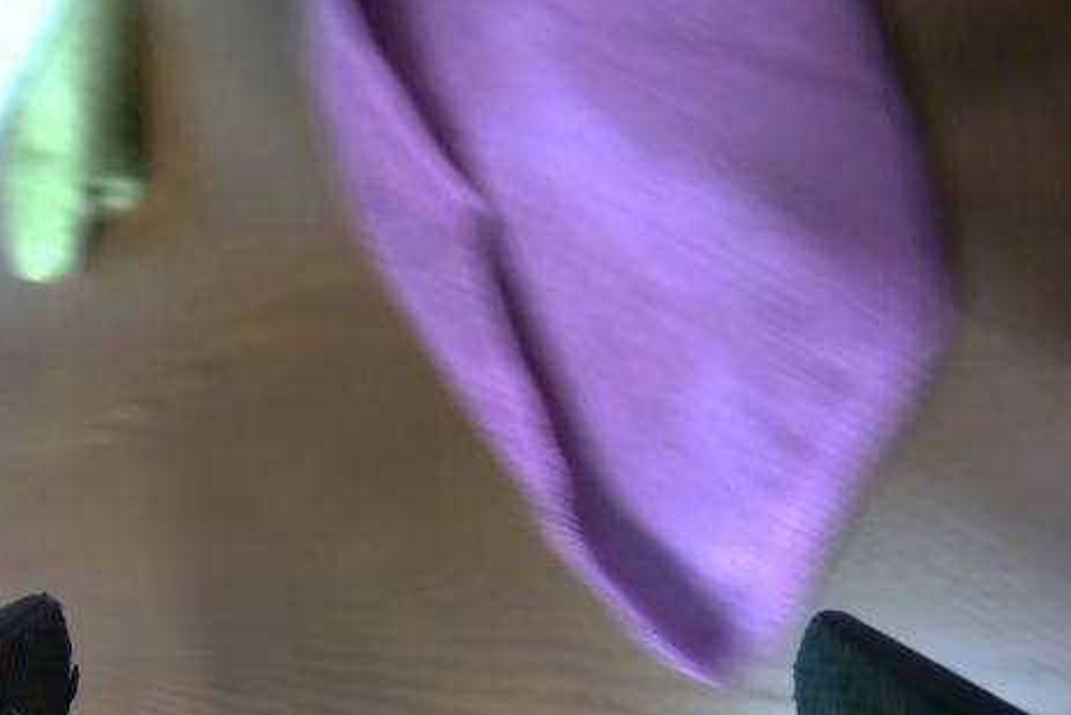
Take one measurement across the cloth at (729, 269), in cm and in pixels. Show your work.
Actual span ≈ 14.0 cm
Endpoints: (431, 351), (933, 214)
Span in the image = √((933 - 431)² + (351 - 214)²) = 520 px
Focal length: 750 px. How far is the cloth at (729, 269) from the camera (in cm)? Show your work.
Depth = focal length · actual span / span in the image = 750 · 14.0 / 520 = 20.2 cm
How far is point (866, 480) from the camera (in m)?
0.165
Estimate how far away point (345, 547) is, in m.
0.302
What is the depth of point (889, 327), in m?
0.150
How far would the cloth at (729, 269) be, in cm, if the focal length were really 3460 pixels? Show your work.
Depth = focal length · actual span / span in the image = 3460 · 14.0 / 520 = 93.2 cm
